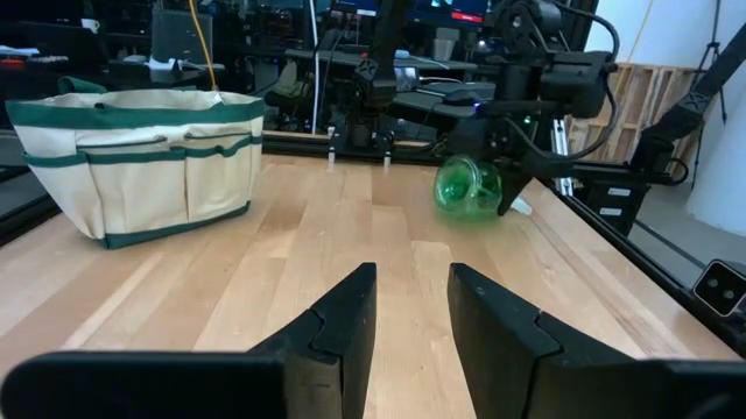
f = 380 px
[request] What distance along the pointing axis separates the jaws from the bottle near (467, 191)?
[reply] 16.4 in
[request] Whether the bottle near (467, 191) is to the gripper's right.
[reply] Yes
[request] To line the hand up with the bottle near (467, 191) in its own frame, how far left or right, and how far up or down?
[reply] Right 4.6 in / down 3.8 in
